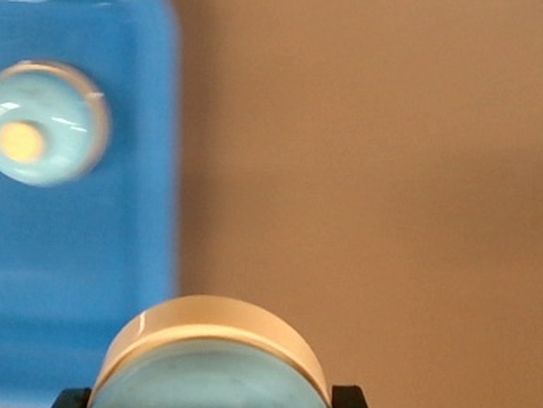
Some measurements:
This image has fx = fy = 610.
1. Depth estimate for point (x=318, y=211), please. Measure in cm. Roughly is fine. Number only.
34
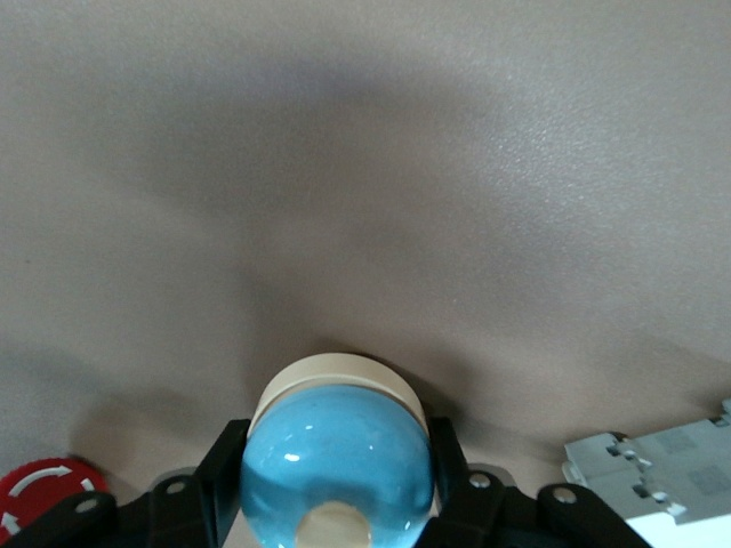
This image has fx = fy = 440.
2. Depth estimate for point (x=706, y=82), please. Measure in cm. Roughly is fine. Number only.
11
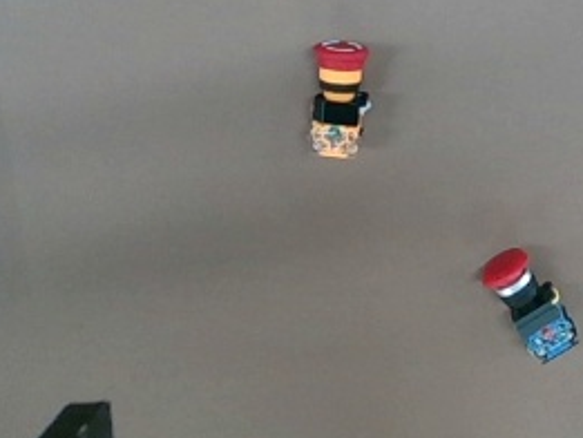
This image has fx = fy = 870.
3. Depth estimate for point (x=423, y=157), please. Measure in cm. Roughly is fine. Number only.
61
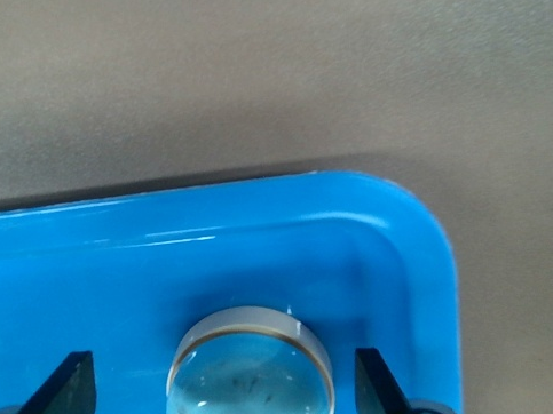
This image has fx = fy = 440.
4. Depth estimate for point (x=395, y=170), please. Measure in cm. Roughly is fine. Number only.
16
